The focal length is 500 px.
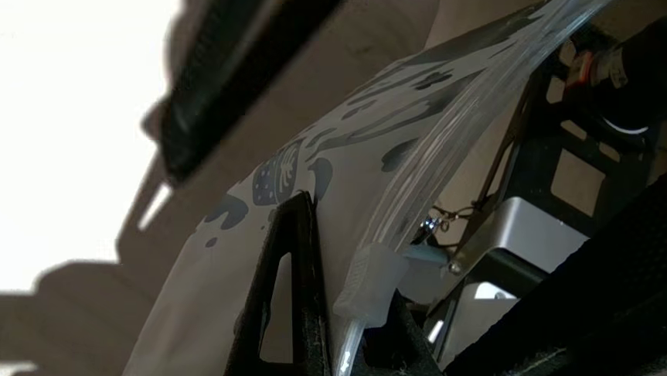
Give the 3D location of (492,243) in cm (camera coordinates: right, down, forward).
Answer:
(13.6, 4.9, 45.3)

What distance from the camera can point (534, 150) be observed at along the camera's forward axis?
1.642 feet

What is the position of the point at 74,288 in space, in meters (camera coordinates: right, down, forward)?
(-0.102, 0.039, 0.185)

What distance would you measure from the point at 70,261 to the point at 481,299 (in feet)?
1.120

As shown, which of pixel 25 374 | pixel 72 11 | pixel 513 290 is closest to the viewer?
pixel 25 374

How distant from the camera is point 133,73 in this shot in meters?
0.214

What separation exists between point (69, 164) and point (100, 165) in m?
0.012

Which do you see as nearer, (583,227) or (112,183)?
(112,183)

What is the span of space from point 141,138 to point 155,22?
5.5cm

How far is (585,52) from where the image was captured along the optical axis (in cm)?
53.2

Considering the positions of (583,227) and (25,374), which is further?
(583,227)

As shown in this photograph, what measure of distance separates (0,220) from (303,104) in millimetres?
142

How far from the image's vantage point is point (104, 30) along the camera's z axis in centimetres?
21.3

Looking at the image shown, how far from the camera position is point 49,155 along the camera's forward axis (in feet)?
0.629

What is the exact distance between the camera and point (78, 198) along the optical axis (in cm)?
19.3

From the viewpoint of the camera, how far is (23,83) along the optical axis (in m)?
0.193

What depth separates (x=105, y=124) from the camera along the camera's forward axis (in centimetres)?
20.4

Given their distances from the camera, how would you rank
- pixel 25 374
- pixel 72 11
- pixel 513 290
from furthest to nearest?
pixel 513 290
pixel 72 11
pixel 25 374

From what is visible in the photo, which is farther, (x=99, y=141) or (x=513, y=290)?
(x=513, y=290)

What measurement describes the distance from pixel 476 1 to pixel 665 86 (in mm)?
1083

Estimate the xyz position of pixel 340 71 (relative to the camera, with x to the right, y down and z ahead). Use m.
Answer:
(0.003, -0.058, 0.262)

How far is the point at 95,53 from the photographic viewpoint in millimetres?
209
